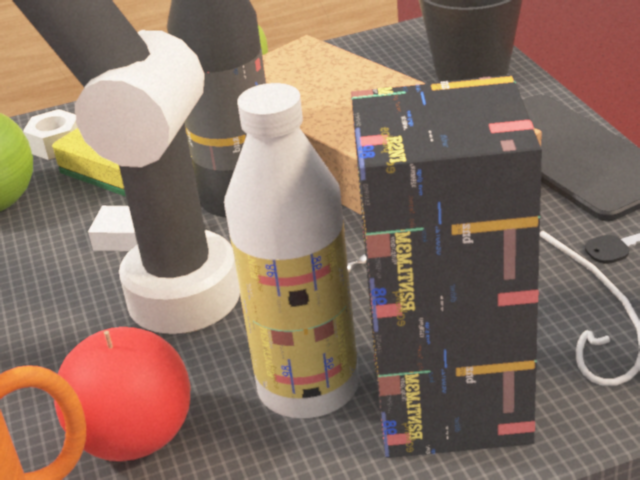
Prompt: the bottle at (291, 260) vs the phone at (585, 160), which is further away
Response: the phone

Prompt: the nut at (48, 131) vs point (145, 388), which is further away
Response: the nut at (48, 131)

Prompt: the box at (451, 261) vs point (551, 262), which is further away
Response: point (551, 262)

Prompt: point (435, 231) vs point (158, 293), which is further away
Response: point (158, 293)

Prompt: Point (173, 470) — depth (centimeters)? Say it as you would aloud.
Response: fifty-nine centimetres

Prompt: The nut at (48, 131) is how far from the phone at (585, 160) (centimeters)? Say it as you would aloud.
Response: forty-one centimetres

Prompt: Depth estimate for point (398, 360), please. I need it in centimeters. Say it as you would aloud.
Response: fifty-four centimetres

